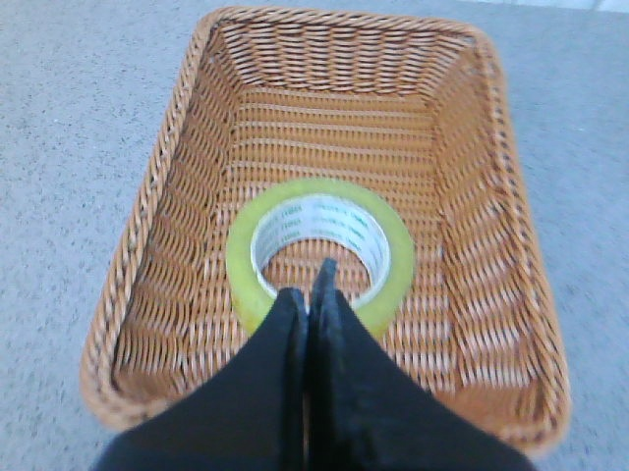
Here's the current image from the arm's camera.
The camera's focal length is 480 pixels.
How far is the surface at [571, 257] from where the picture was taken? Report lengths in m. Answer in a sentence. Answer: The camera sees the surface at [571, 257] at a depth of 0.367 metres.
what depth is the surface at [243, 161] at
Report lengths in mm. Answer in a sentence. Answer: The depth of the surface at [243, 161] is 389 millimetres.
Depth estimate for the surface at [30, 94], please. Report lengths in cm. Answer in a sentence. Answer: The depth of the surface at [30, 94] is 43.2 centimetres.
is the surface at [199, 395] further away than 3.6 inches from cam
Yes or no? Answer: no
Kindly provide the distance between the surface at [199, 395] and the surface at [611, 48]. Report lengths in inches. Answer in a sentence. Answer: Measured point to point, the surface at [199, 395] and the surface at [611, 48] are 23.8 inches apart.
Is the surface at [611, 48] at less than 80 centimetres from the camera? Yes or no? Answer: yes
